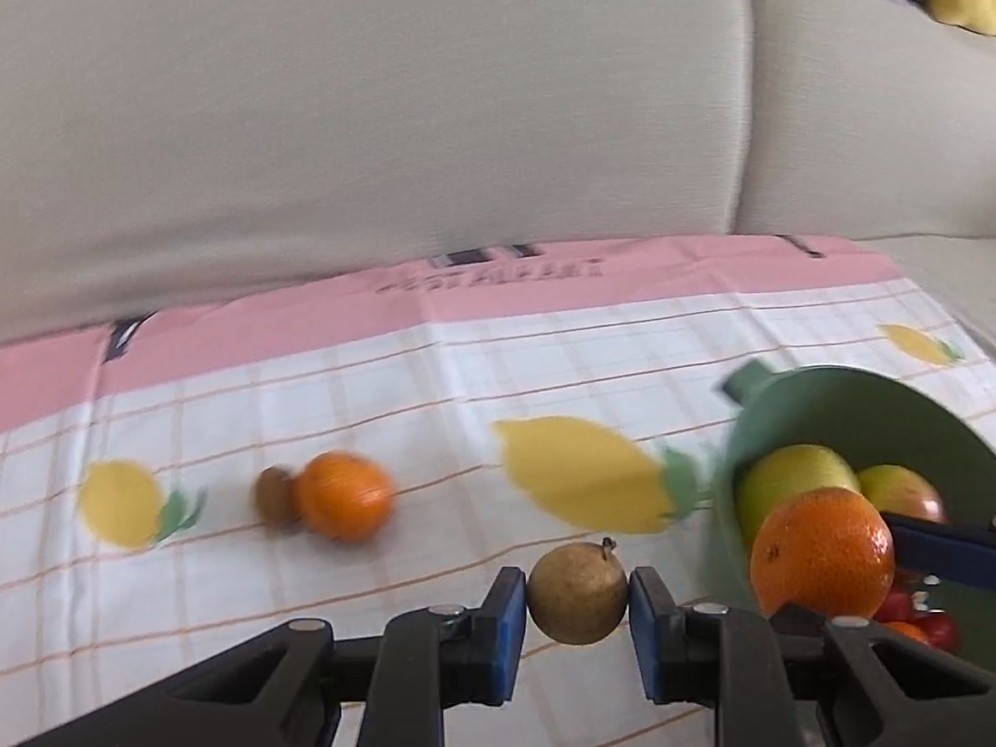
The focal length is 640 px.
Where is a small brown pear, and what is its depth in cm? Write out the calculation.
Position in the image: (578, 591)
Edge pixels: (572, 541), (582, 645)
Size in the image = √((582 − 572)² + (645 − 541)²) = 104 px
Real size ≈ 2.5 cm
Depth = focal length × real size / size in the image = 640 × 2.5 / 104 = 15.4 cm
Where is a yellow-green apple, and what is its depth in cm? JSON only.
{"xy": [797, 473], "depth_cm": 29.4}
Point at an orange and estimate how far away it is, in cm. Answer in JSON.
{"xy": [822, 563], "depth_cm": 16.7}
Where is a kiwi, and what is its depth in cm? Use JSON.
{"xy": [276, 496], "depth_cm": 27.9}
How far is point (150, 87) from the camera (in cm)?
32.9
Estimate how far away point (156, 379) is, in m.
0.339
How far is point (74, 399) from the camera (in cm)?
31.8
